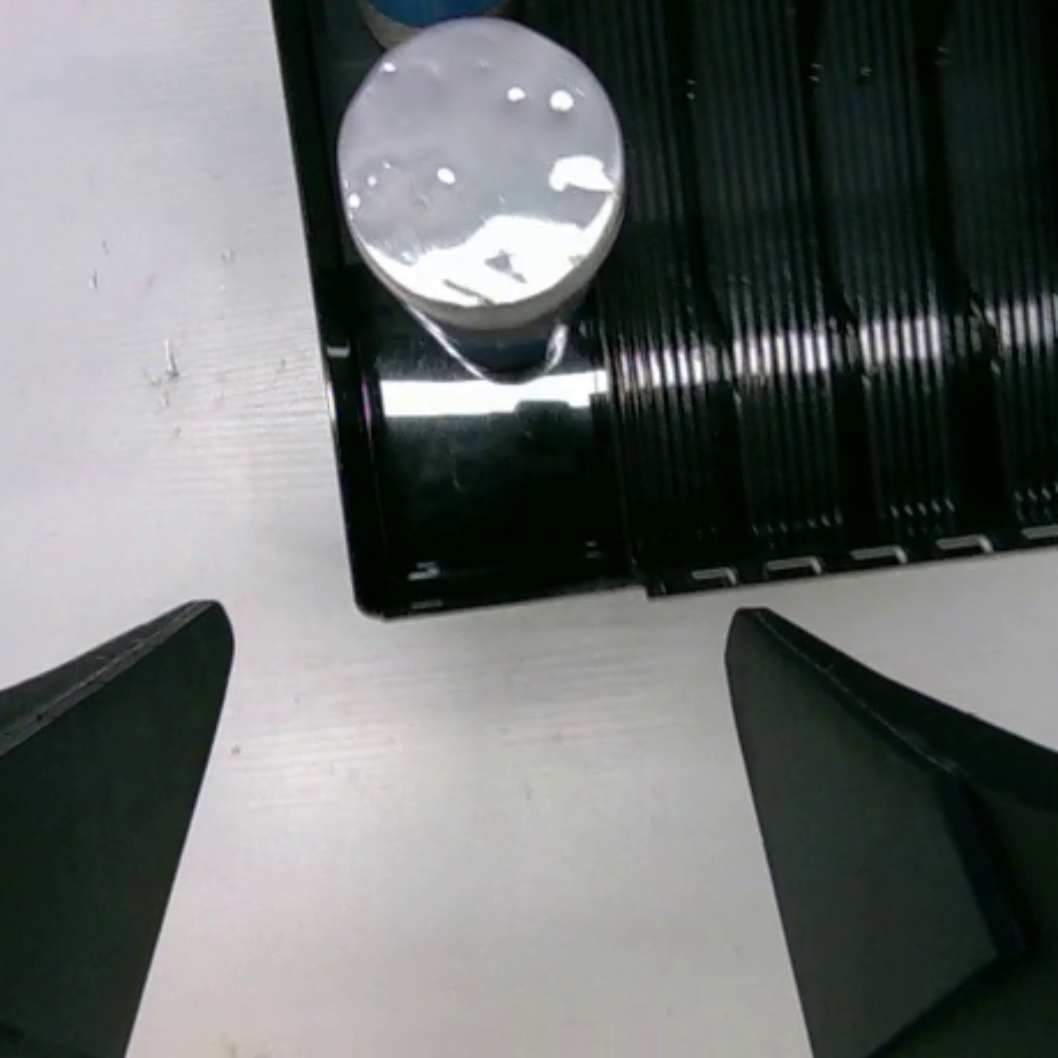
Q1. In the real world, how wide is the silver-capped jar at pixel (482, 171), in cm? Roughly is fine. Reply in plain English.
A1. The width across the silver-capped jar at pixel (482, 171) works out to 6 centimeters.

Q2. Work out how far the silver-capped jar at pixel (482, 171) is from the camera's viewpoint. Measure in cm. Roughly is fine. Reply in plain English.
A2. The z-distance from the camera to the silver-capped jar at pixel (482, 171) is 17 centimeters.

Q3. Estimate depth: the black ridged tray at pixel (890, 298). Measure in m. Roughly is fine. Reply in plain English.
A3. Seen from the camera, the black ridged tray at pixel (890, 298) lies at a depth of 0.31 meters.

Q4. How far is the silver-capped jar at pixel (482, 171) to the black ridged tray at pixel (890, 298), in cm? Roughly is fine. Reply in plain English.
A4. The distance from the silver-capped jar at pixel (482, 171) to the black ridged tray at pixel (890, 298) is 20 centimeters.

